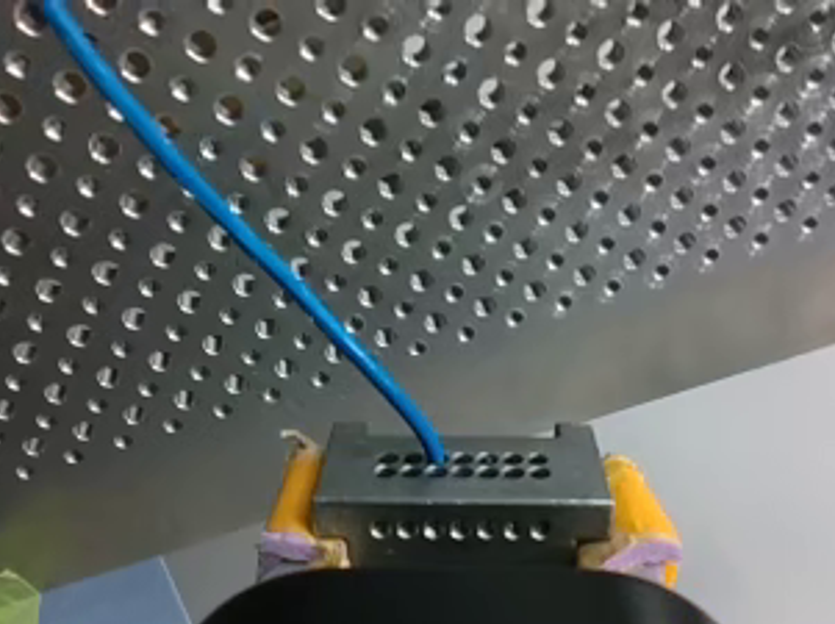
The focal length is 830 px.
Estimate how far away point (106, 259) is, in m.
0.280
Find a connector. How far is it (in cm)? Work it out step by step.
Location: (464, 492)
Edges: (314, 495), (608, 495)
Apparent size = 608 - 314 = 294 px
True size ~ 4.0 cm
Distance from the camera = focal length * true size / apparent size = 830 * 4.0 / 294 = 11.3 cm
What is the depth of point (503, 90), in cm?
27.1
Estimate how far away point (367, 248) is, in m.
0.296
